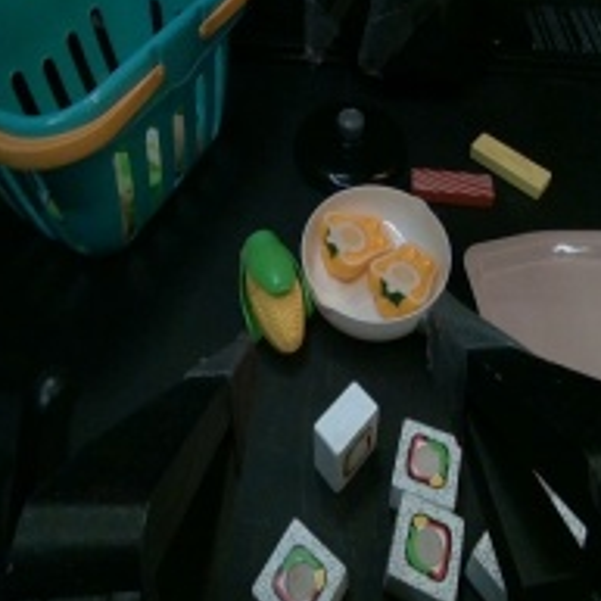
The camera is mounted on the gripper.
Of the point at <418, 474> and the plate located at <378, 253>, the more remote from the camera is the plate located at <378, 253>.
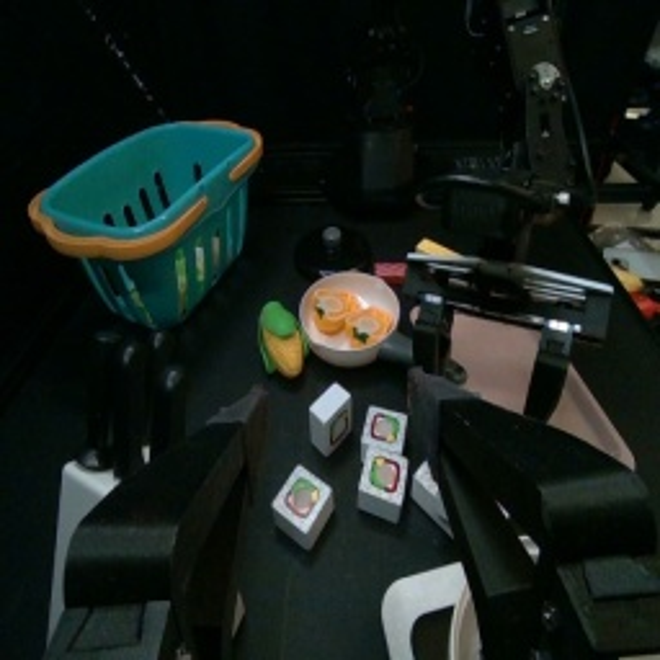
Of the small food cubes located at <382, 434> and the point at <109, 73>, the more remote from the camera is the point at <109, 73>.
